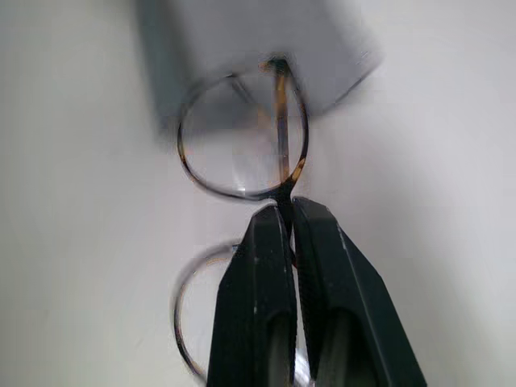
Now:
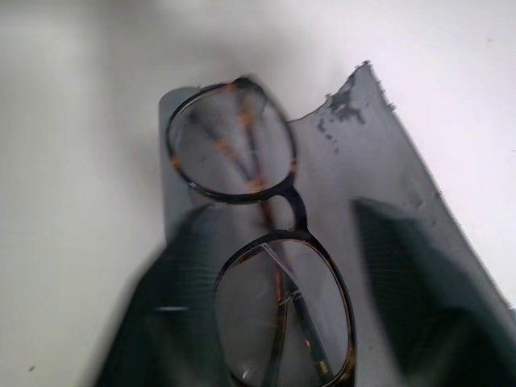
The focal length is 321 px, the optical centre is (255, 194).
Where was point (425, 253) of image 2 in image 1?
on the gripper
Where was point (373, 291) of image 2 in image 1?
on the gripper
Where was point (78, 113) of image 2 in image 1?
out of view
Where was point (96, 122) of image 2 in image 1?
out of view
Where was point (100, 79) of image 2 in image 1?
out of view
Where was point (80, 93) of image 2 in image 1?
out of view
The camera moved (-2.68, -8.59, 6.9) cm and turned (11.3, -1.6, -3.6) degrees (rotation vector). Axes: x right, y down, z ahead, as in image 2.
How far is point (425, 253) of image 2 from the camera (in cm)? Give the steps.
Same point in image 1: it moves with the camera, so can't triangulate
Depth ≈ 7.0 cm
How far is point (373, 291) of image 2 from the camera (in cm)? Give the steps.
Same point in image 1: it moves with the camera, so can't triangulate
Depth ≈ 8.2 cm
